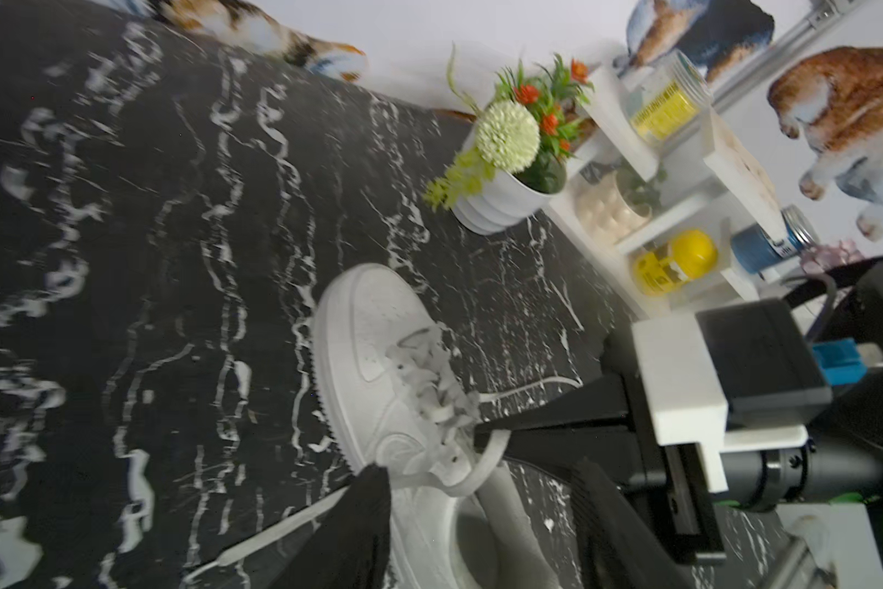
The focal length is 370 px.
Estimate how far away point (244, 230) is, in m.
0.329
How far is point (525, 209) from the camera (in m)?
0.431
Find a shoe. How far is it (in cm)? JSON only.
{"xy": [402, 413], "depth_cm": 27.1}
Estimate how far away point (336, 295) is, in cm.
31.4
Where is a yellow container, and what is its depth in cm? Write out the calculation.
Location: (666, 267)
Edges: (665, 243), (685, 283)
Size in the image = sqrt((685 - 665)**2 + (283 - 243)**2) = 45 px
Actual size ~ 6.8 cm
Distance from the camera = focal length * actual size / size in the image = 370 * 6.8 / 45 = 55.9 cm
